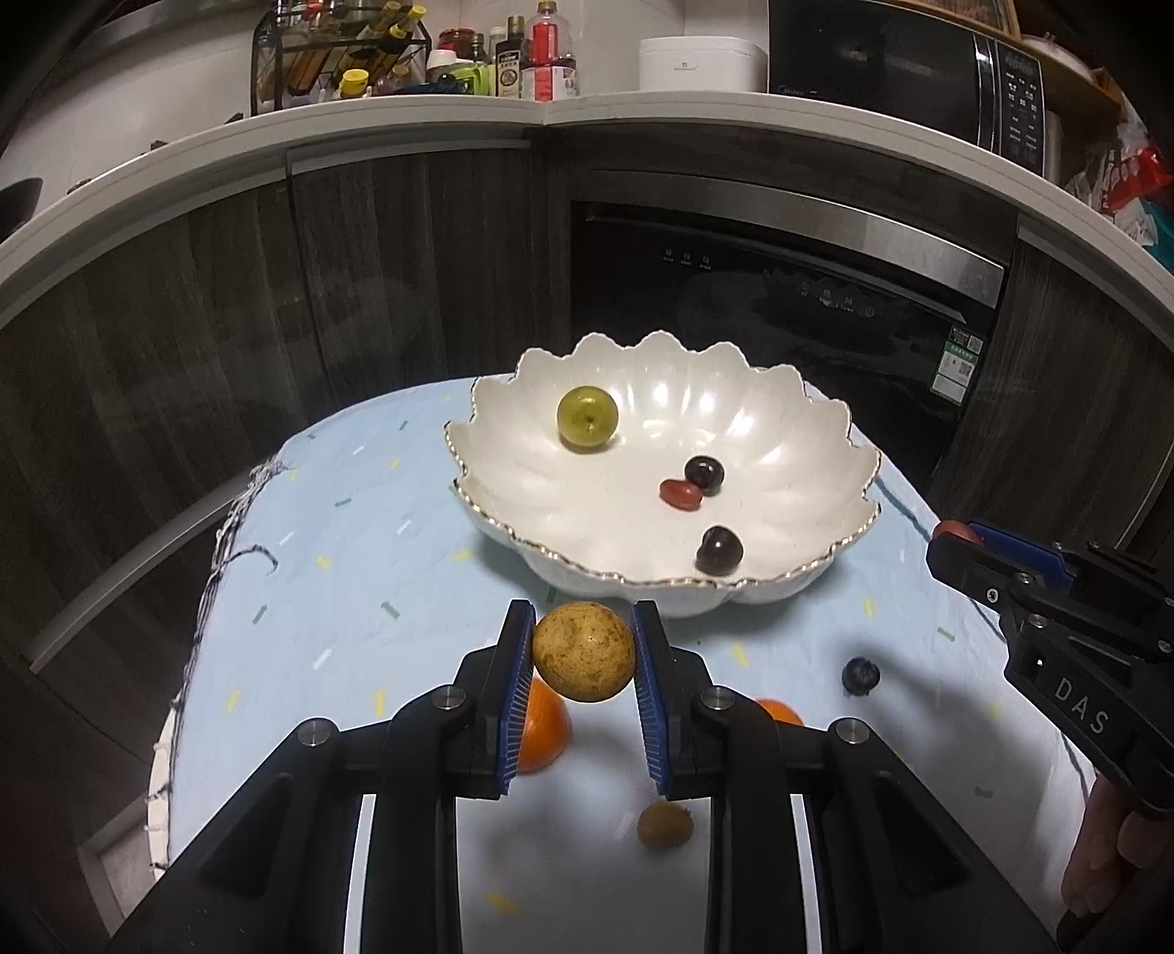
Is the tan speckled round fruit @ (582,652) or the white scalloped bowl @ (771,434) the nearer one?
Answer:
The tan speckled round fruit
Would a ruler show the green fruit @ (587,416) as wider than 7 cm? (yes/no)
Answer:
No
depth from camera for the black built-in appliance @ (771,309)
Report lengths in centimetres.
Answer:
48.7 cm
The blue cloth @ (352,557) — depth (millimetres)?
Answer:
276 mm
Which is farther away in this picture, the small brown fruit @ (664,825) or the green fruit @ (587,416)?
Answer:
The green fruit
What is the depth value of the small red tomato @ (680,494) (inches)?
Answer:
11.8 in
